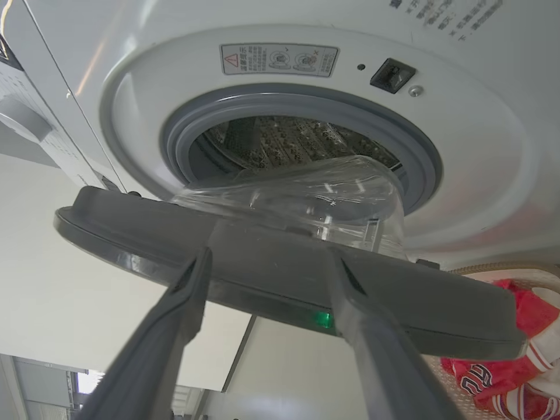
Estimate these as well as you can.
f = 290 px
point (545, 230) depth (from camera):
35 cm
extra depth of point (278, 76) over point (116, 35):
4 cm
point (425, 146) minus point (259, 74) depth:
5 cm
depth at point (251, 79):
21 cm
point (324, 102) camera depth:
22 cm
